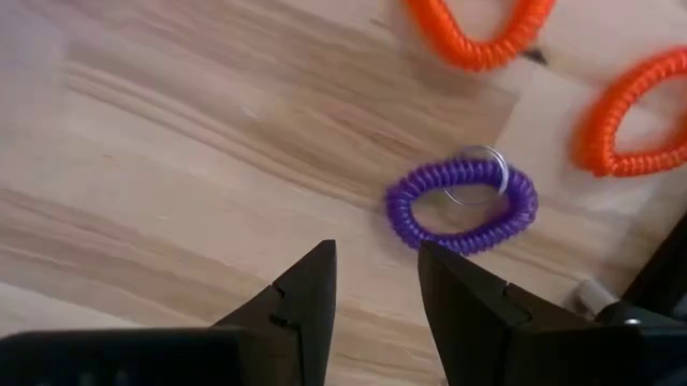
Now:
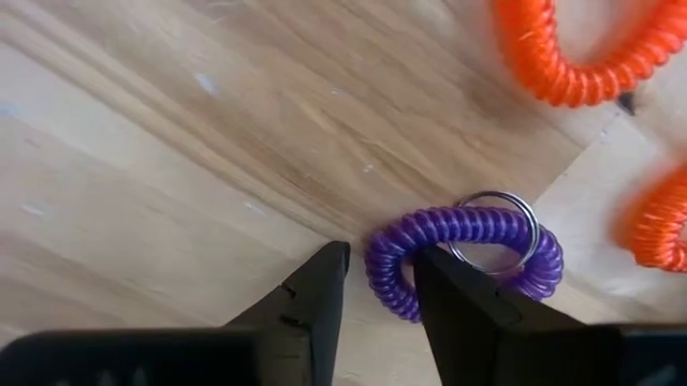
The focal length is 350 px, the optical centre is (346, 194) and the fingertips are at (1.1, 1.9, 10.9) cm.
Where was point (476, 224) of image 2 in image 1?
[460, 171]
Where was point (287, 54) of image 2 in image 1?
[295, 83]
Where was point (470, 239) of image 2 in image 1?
[458, 182]
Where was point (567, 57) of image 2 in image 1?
[473, 38]
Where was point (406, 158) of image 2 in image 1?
[390, 133]
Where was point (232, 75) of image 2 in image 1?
[264, 104]
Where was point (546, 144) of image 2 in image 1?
[487, 100]
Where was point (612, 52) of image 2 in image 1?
[505, 27]
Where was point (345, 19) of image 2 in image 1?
[325, 54]
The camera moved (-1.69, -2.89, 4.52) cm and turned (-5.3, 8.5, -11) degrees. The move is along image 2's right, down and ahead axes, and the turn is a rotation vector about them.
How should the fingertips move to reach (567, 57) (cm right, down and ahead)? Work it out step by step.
Same point in image 1: (473, 38)
Lens distortion: small
With the camera's turn undone = (473, 38) rotated by (5.3, -8.5, 11) degrees = (451, 29)
Parallax in x = 451 − 567 = -116 px
Pixels from centre = 451 − 346 = 105 px
Depth = (focal length × move right − pixels from centre × move ahead) / parallax = (350 × (-1.69) − 105 × 4.52) / (-116) = (-591.5 − 474.6) / (-116) = -1066.1 / (-116) = 9.2 cm
Right of the camera = (x − centre x) × depth / focal length = (567 − 346) × 9.2 / 350 = 5.8 cm
Down from the camera = (y − centre y) × depth / focal length = (57 − 194) × 9.2 / 350 = -3.6 cm
Offset = (right, down, depth) − fingertips = (5.8, -3.6, 9.2) − (1.1, 1.9, 10.9) = (4.7, -5.5, -1.7) cm
Would closing now pinch that exact spot? no
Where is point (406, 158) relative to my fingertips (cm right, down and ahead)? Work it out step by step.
Same point in image 1: (390, 133)
Lens distortion: small
With the camera's turn undone = (390, 133) rotated by (5.3, -8.5, 11) degrees = (353, 105)
Parallax in x = 353 − 406 = -53 px
Pixels from centre = 353 − 346 = 7 px
Depth = (focal length × move right − pixels from centre × move ahead) / parallax = (350 × (-1.69) − 7 × 4.52) / (-53) = (-591.5 − 31.64) / (-53) = -623.14 / (-53) = 11.8 cm
Right of the camera = (x − centre x) × depth / focal length = (406 − 346) × 11.8 / 350 = 2.0 cm
Down from the camera = (y − centre y) × depth / focal length = (158 − 194) × 11.8 / 350 = -1.2 cm
Offset = (right, down, depth) − fingertips = (2.0, -1.2, 11.8) − (1.1, 1.9, 10.9) = (0.9, -3.1, 0.9) cm
Would closing now pinch that exact spot? no
